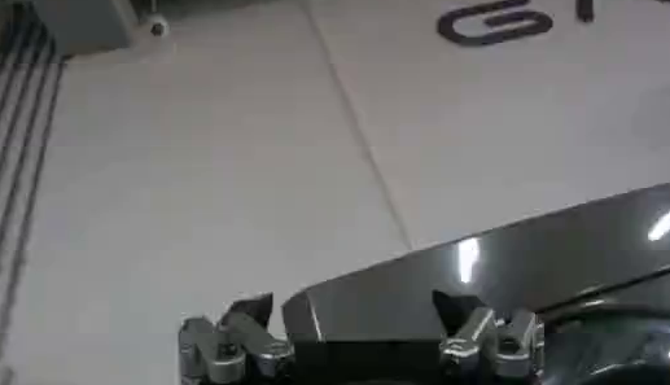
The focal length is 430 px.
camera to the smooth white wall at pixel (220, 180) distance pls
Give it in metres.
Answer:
1.60
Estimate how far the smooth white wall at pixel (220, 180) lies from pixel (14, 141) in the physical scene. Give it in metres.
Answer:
0.96
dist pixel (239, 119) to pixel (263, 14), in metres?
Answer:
0.81
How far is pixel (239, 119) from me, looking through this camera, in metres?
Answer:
1.80
